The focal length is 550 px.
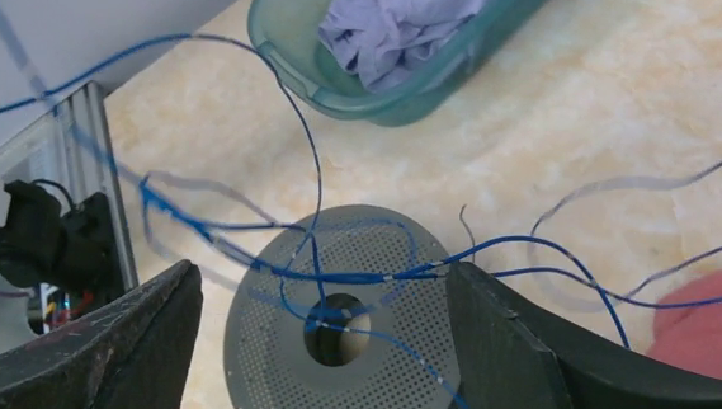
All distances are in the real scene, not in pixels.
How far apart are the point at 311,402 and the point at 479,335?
303mm

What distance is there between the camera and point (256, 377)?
1.378 ft

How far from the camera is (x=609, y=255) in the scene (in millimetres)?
419

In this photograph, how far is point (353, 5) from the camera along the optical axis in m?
0.57

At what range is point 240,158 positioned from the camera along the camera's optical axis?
0.61m

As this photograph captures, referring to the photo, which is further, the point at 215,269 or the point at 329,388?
the point at 215,269

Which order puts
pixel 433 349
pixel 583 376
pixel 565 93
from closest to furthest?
pixel 583 376
pixel 433 349
pixel 565 93

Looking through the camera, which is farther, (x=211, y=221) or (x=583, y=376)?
(x=211, y=221)

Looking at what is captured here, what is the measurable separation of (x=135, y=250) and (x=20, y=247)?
0.13 metres

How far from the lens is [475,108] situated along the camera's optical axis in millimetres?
516

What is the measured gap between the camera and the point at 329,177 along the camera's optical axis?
0.55 metres

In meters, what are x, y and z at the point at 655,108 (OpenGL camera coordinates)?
(0.238, 0.078, -0.450)

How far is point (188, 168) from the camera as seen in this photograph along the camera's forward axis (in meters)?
0.64

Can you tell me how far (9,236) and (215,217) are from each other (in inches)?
7.63

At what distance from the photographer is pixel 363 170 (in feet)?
1.76

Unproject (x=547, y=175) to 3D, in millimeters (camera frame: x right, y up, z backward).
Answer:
(155, 24, -463)

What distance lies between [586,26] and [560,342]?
48.6cm

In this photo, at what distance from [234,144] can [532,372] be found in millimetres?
569

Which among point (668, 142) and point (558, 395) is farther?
point (668, 142)

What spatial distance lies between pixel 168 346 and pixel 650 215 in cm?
39.9

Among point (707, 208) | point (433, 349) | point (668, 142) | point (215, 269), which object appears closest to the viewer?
point (433, 349)

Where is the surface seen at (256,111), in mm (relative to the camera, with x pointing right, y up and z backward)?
(-121, 108, -629)

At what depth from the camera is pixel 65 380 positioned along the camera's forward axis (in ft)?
0.24
